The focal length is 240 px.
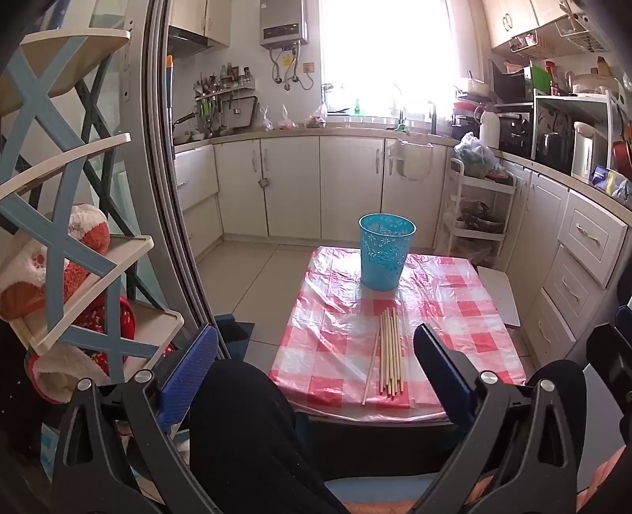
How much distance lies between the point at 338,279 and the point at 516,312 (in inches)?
28.04

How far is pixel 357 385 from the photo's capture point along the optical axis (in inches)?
14.21

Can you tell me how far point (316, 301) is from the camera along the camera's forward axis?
1.834 feet

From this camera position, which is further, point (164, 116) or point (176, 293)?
point (176, 293)

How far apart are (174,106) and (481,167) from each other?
2.240 m

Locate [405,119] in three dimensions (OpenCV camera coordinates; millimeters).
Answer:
(697, -1053, 1553)

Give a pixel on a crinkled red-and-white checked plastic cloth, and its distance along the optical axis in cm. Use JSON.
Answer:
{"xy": [466, 316], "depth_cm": 48.1}

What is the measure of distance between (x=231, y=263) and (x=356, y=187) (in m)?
0.918

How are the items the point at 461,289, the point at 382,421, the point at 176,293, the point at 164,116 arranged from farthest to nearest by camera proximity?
the point at 461,289
the point at 176,293
the point at 164,116
the point at 382,421

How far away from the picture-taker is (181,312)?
20.01 inches

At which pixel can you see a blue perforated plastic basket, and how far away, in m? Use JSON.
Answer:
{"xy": [387, 257], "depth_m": 0.529}

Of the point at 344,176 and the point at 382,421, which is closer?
the point at 382,421

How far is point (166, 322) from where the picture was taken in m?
0.388

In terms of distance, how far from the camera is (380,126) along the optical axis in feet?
5.358

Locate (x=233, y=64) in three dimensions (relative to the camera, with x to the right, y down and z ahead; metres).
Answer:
(-0.680, -1.626, 1.496)

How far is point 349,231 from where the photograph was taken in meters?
1.548

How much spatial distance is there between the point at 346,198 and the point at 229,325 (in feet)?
3.304

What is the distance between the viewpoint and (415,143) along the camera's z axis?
105.9cm

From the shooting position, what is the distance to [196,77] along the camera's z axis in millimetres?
1486
